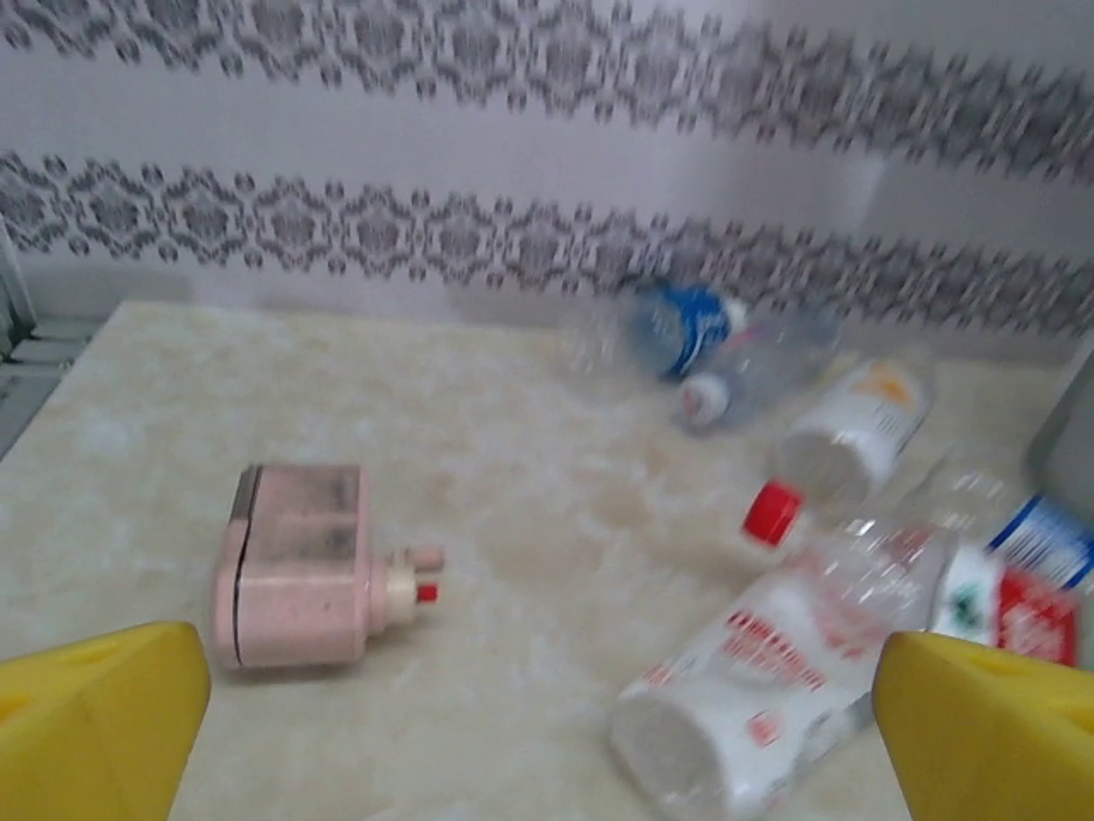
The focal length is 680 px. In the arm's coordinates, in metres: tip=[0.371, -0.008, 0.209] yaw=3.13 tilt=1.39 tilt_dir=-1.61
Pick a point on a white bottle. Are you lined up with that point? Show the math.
White bottle: pixel (770, 685)
Going straight down, the gripper lands: below the picture
Error right in the picture: about 0.116 m
Error up in the picture: about 0.098 m
Picture right, in the arm's axes = (cos(yaw), sin(yaw)) = (cos(3.13), sin(3.13)) = (-1.000, 0.012)
Picture up, in the arm's axes = (-sin(yaw), cos(yaw)) = (-0.012, -1.000)
Move = error right * picture right + error up * picture up = 0.116 * (-1.000, 0.012) + 0.098 * (-0.012, -1.000) = (-0.117, -0.097) m
Target = tip + move = (0.371, -0.008) + (-0.117, -0.097) = (0.254, -0.105) m
Length of the move = sqrt((-0.117)^2 + (-0.097)^2) = 0.152 m
Lined up (within 0.02 m)? 0.152 >= 0.02, so no
